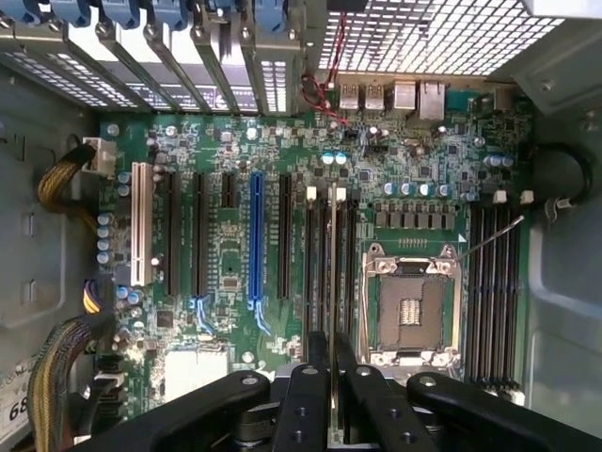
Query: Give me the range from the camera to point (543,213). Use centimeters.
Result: 26.9
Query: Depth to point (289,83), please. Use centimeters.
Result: 20.6
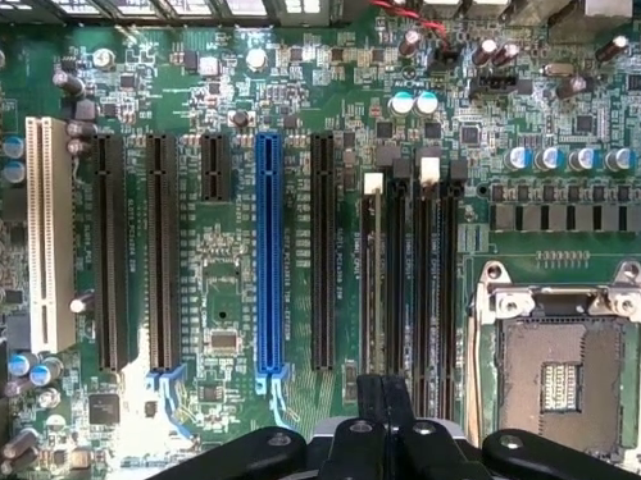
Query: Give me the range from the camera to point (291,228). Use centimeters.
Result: 19.9
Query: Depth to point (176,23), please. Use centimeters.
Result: 19.4
